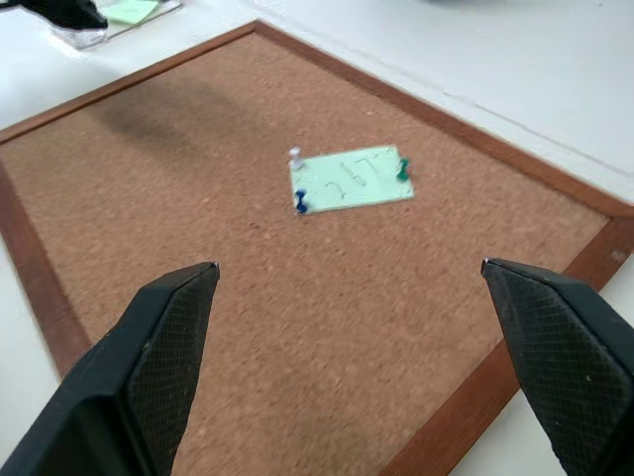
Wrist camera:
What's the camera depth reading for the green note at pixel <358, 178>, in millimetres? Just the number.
253
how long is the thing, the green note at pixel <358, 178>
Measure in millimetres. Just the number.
71
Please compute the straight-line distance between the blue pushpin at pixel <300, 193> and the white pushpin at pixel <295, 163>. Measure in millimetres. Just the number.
31
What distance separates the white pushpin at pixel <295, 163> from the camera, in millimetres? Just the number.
264
